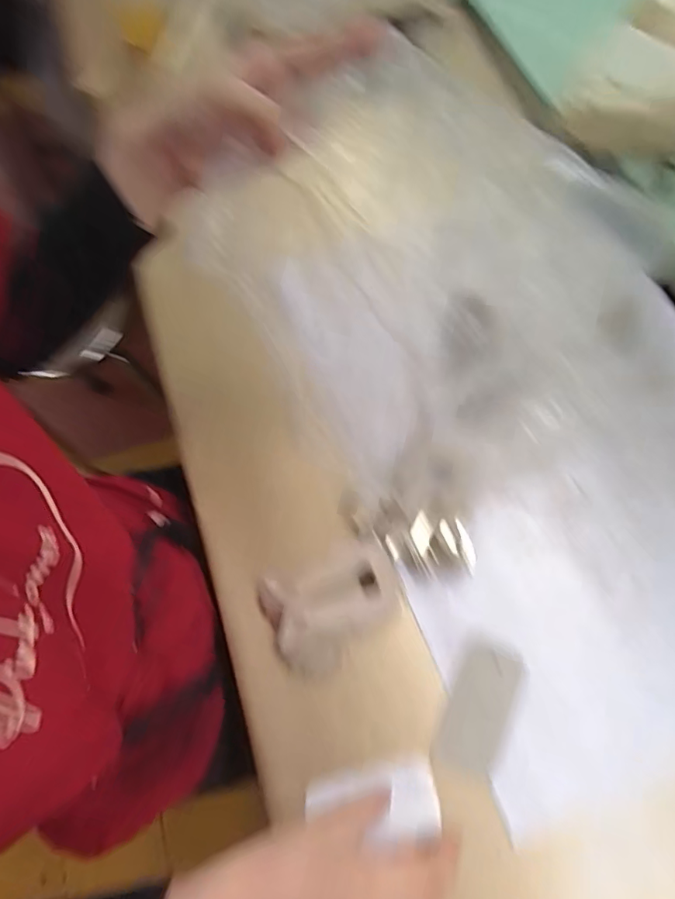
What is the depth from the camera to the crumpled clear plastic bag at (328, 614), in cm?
44.5
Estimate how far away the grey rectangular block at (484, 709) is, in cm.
42.5
